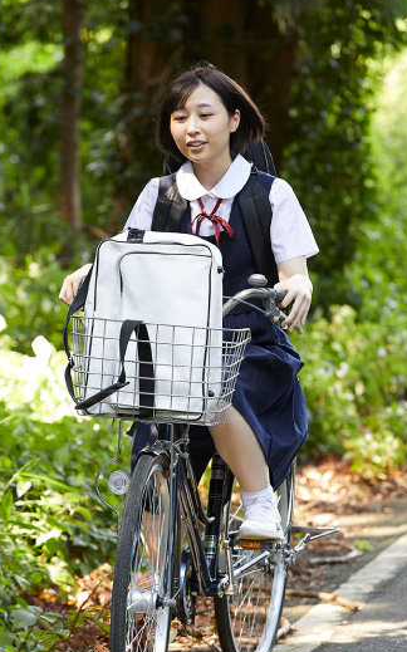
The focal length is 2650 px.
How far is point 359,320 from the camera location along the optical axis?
77.8ft

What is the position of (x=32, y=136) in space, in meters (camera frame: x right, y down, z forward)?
(-1.89, -2.09, 29.15)

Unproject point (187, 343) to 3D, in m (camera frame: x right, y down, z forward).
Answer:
(-0.04, 0.05, 7.45)

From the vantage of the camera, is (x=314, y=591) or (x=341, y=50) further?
(x=341, y=50)

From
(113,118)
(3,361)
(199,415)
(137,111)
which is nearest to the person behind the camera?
(199,415)

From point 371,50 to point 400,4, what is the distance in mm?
5661

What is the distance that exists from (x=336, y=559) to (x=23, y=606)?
3294 mm

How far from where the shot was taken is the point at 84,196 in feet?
98.9

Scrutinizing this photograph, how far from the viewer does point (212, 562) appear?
28.9 feet

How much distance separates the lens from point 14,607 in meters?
10.3

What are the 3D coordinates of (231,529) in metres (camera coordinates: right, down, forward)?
(0.10, 0.72, 9.33)

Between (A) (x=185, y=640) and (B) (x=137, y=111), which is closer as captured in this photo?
(A) (x=185, y=640)

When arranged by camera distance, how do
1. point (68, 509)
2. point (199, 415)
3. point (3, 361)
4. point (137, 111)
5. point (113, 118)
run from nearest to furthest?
1. point (199, 415)
2. point (68, 509)
3. point (3, 361)
4. point (137, 111)
5. point (113, 118)

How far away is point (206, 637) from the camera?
10594 millimetres

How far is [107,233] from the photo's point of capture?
21.6 meters

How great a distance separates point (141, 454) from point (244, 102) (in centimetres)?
145

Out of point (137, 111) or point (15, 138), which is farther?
point (15, 138)

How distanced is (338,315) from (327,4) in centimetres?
301

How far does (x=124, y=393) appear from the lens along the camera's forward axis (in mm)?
7558

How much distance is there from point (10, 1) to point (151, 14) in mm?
3007

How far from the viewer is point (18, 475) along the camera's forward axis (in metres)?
11.7

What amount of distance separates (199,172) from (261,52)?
36.4 ft

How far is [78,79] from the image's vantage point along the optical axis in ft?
76.3
